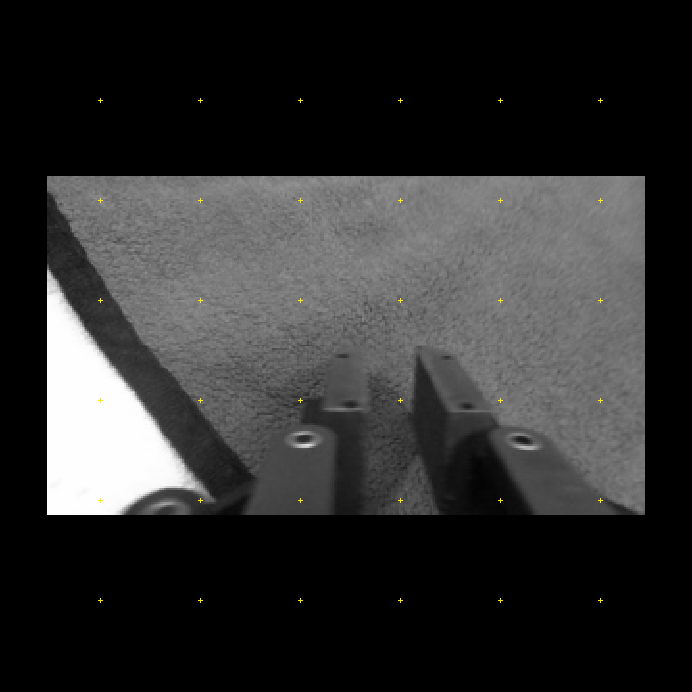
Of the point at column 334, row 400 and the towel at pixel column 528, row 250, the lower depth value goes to the point at column 334, row 400.
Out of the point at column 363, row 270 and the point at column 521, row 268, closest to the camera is the point at column 363, row 270.
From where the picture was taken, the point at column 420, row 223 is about 0.160 m away.
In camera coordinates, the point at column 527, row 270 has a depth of 0.164 m.
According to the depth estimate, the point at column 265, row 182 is 0.143 m from the camera.
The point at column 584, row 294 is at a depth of 0.165 m.
